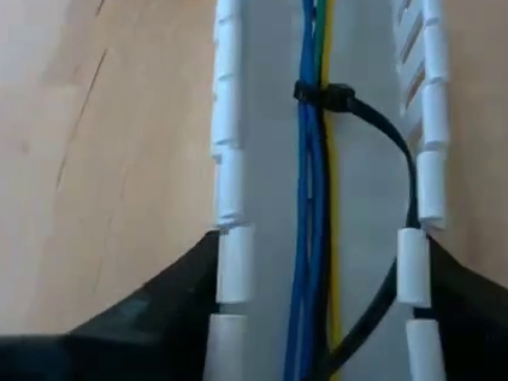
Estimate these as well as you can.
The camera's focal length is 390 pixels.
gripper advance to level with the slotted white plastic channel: 1.4 inches
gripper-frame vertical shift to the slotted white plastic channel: Up by 2.1 inches
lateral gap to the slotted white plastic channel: Right by 1.0 inches
